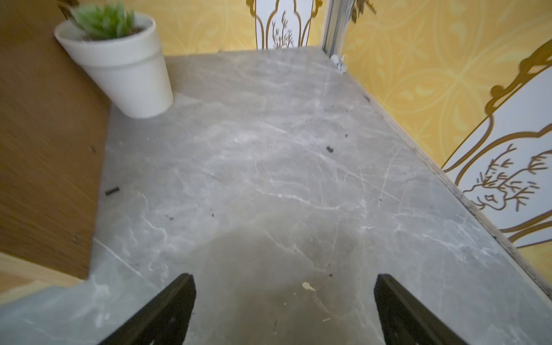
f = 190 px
- Give me the range from the camera to the small potted plant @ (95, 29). (in cm) Just the number.
= 20.3
- Which direction, left or right, aligns the end effector with the small potted plant?
= left
- In the gripper's own coordinates, how far up or down is the small potted plant from its approach axis, in cm? Just the number. Count up as positive.
= 12.3
